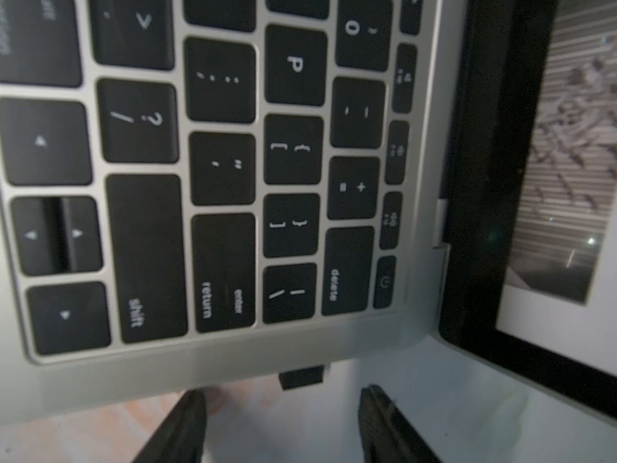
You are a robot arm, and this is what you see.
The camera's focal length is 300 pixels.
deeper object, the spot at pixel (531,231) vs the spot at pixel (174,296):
The spot at pixel (531,231).
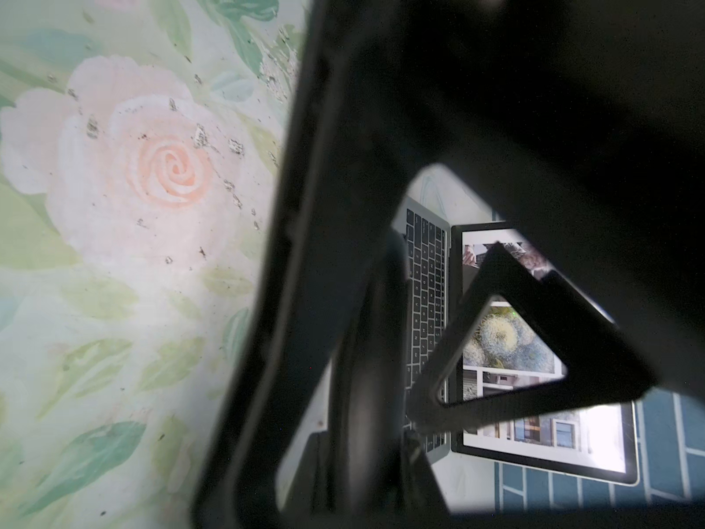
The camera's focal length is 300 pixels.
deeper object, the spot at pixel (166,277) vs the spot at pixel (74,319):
The spot at pixel (166,277).
